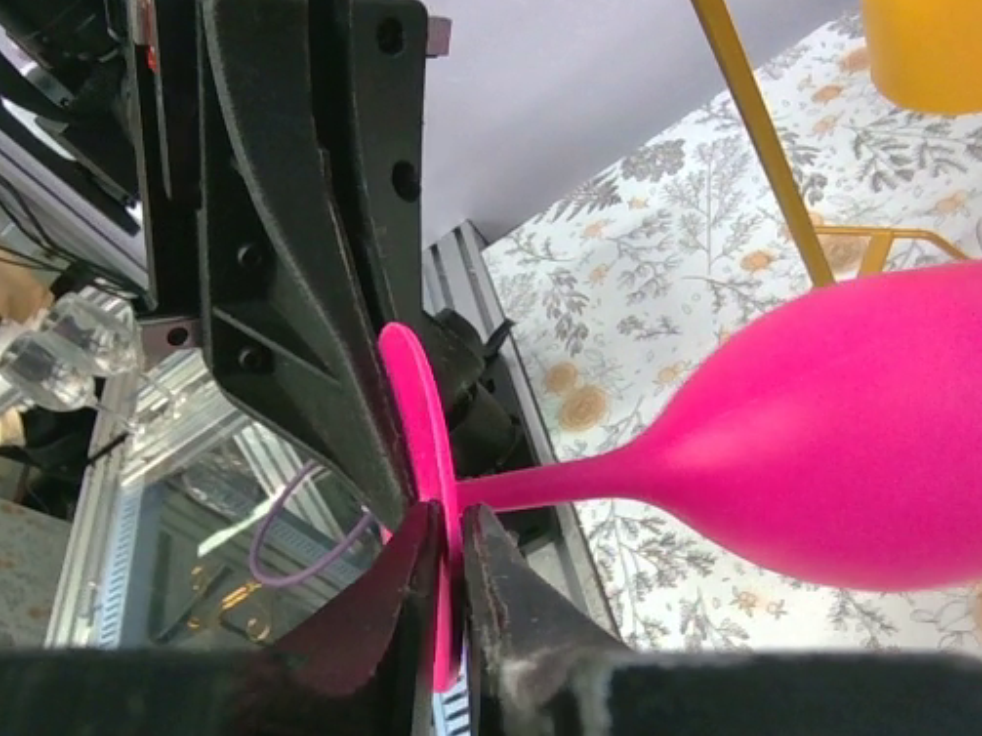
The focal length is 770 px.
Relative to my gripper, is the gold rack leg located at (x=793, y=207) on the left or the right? Pretty sure it's right.
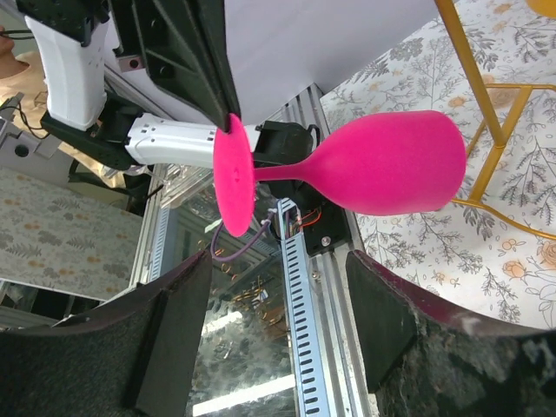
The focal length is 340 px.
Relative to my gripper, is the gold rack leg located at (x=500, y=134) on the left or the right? Pretty sure it's right.
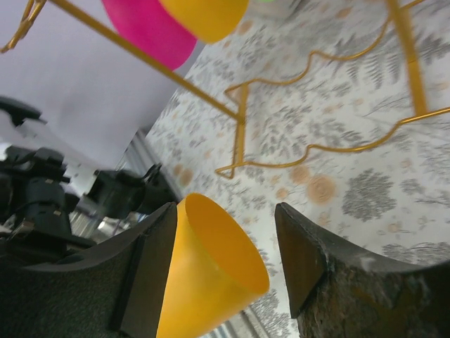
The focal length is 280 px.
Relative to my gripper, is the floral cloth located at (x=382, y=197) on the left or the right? Pretty sure it's right.
